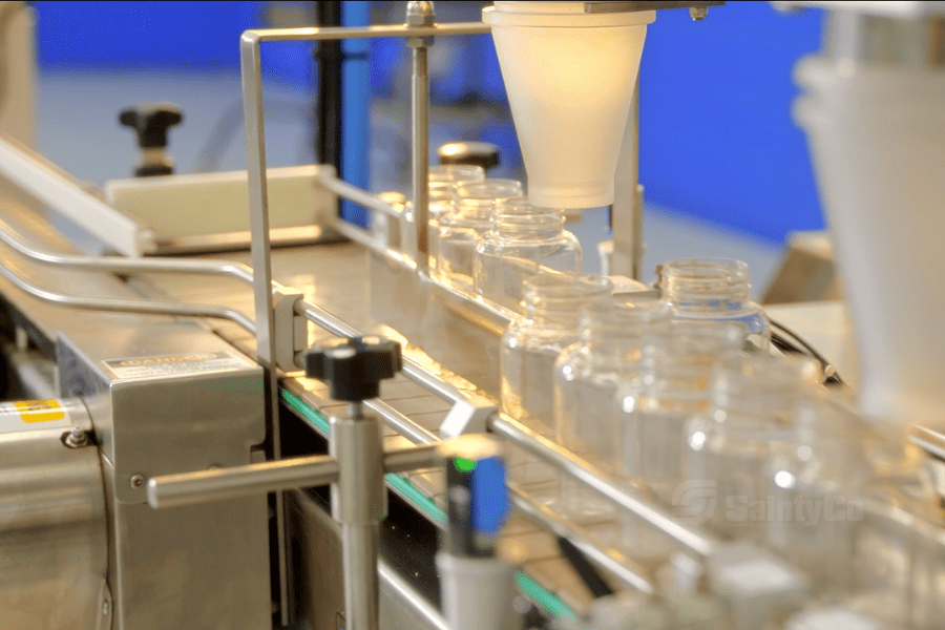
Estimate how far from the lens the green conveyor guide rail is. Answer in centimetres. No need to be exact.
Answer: It's roughly 90 centimetres from the lens.
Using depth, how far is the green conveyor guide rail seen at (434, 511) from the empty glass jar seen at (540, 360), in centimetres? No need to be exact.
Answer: 9 centimetres or so.
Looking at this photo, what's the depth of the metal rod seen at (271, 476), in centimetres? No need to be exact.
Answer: It's about 82 centimetres away.
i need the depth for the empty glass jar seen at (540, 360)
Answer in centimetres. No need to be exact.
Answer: It's about 91 centimetres away.
